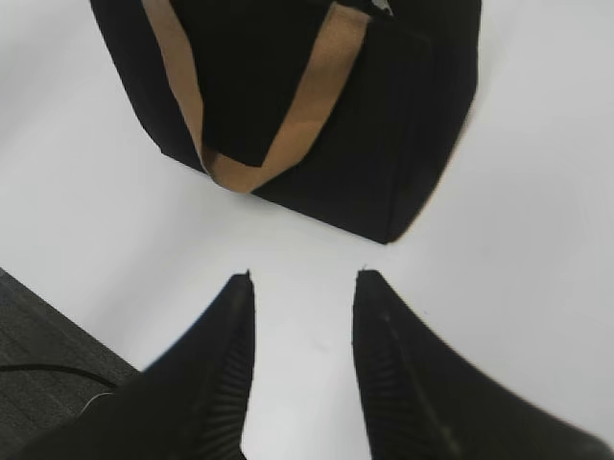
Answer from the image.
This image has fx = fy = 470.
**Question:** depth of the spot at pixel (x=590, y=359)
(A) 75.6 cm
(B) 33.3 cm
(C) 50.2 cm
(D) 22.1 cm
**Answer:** (B)

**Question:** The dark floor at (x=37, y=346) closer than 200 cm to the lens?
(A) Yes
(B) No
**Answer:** (A)

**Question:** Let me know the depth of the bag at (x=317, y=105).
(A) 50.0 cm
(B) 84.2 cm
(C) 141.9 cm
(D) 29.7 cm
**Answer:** (D)

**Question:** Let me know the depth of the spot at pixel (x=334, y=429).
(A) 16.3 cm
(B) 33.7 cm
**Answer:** (B)

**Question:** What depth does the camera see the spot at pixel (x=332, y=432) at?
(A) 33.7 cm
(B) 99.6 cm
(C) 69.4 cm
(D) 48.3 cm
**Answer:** (A)

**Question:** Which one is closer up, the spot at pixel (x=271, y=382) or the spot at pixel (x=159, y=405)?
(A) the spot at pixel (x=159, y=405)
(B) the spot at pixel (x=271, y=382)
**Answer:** (A)

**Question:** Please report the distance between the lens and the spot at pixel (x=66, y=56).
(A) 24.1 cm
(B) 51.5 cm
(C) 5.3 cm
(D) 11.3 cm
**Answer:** (B)

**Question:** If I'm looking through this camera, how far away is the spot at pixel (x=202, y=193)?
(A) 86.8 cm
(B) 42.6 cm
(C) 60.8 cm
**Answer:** (B)

